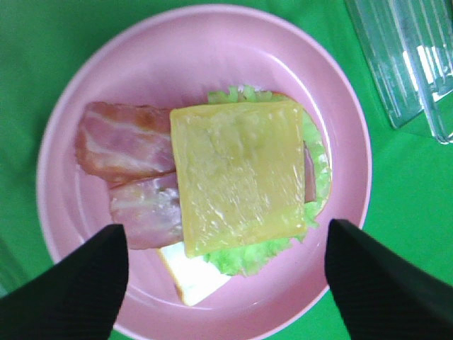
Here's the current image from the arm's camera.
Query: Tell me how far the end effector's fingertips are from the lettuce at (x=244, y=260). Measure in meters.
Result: 0.115
